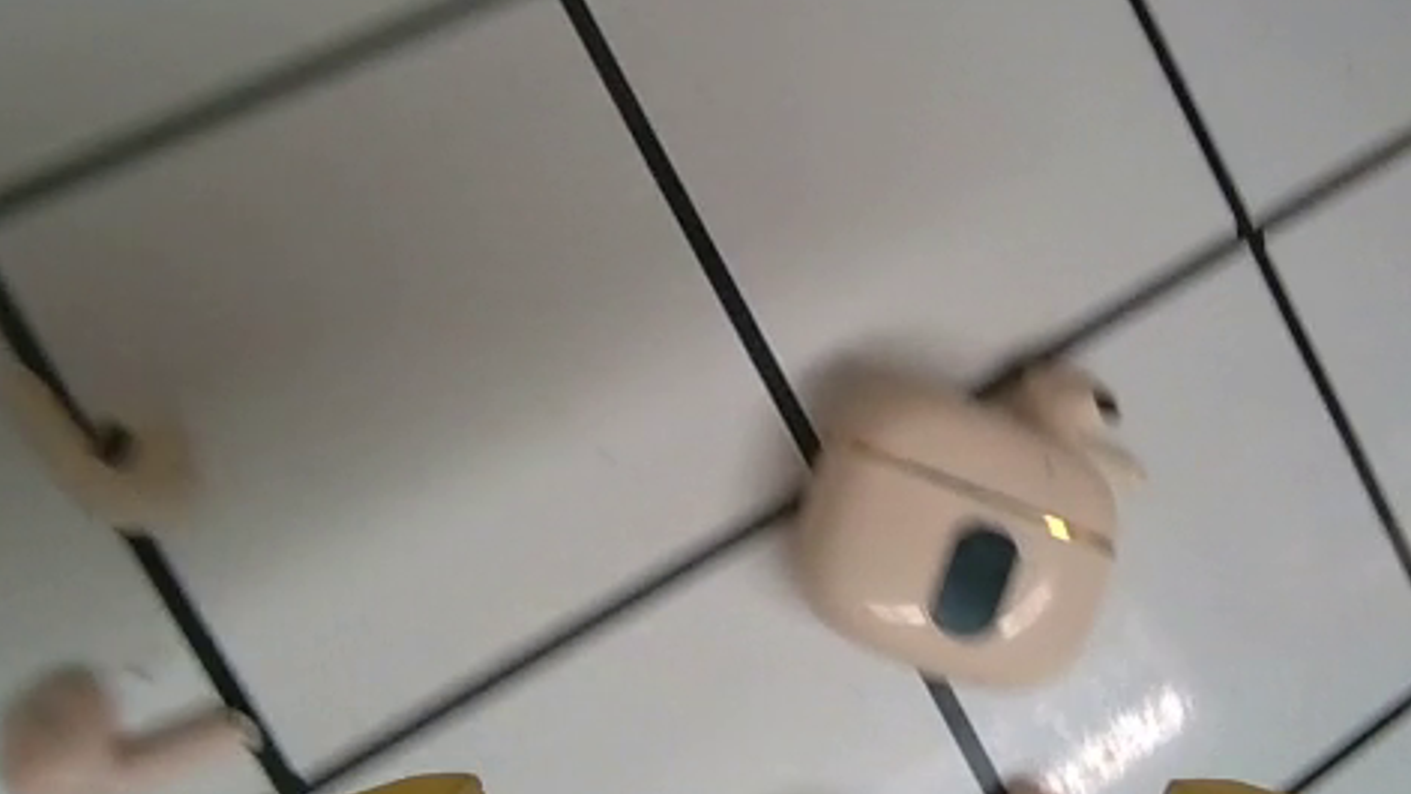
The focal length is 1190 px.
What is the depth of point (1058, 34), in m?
0.224
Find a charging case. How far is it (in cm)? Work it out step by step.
Position in the image: (954, 516)
Edges: (810, 479), (1111, 548)
Size in the image = √((1111 - 810)² + (548 - 479)²) = 309 px
Actual size ≈ 5.2 cm
Distance from the camera = focal length · actual size / size in the image = 1190 · 5.2 / 309 = 20.0 cm
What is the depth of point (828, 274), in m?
0.210
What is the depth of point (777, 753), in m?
0.205
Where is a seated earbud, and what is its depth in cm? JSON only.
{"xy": [1056, 394], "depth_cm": 20.9}
